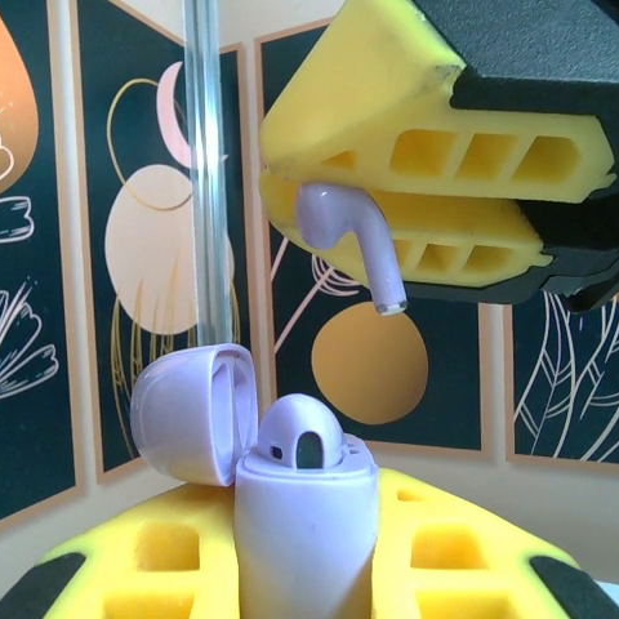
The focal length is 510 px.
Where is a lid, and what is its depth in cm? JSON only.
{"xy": [194, 406], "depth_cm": 7.2}
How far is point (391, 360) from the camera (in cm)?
73.2
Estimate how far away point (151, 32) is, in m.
0.735
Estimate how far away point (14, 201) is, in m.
0.540
